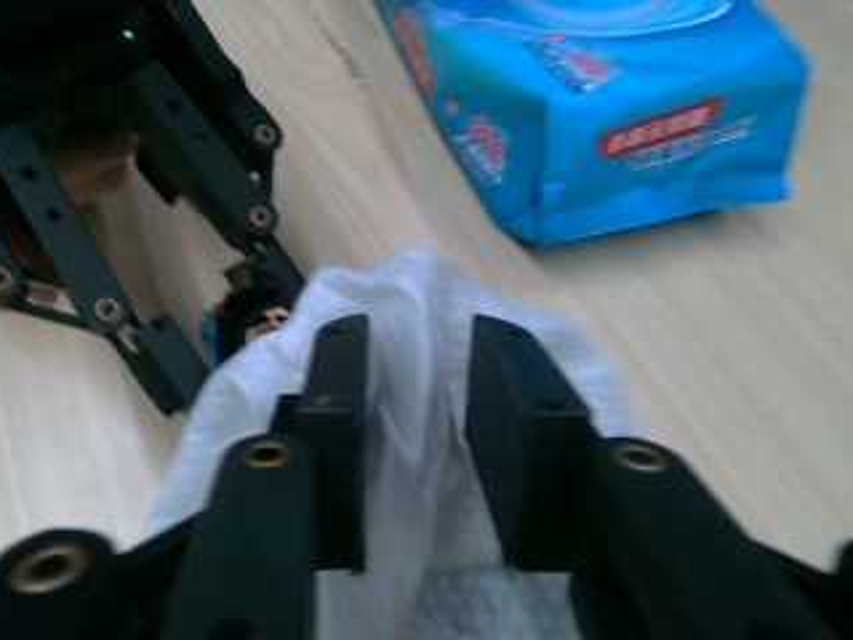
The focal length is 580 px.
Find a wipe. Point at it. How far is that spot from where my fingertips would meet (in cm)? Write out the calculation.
Where the fingertips would meet: pixel (407, 353), depth: about 11.2 cm
Wipe: pixel (614, 105), depth: about 19.3 cm
Forward = object depth - fingertip depth = 19.3 - 11.2 = 8.1 cm
Right of the fingertips: about 7.6 cm
Down from the fingertips: about -7.8 cm
Straight-line distance = sqrt(forward^2 + right^2 + down^2) = sqrt(8.1^2 + 7.6^2 + (-7.8)^2) = 13.6 cm
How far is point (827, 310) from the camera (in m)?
0.228
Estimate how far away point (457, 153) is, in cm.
25.0
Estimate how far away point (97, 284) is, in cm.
13.2
